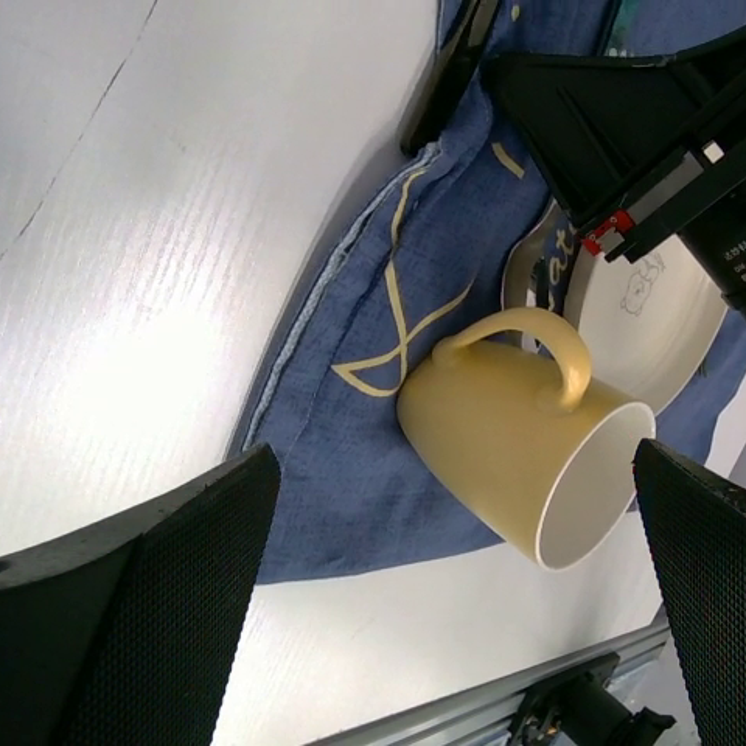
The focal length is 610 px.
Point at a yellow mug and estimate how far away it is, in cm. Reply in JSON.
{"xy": [533, 442], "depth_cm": 22.8}
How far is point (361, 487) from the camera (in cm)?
29.2
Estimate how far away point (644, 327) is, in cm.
43.3
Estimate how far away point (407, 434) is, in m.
0.293
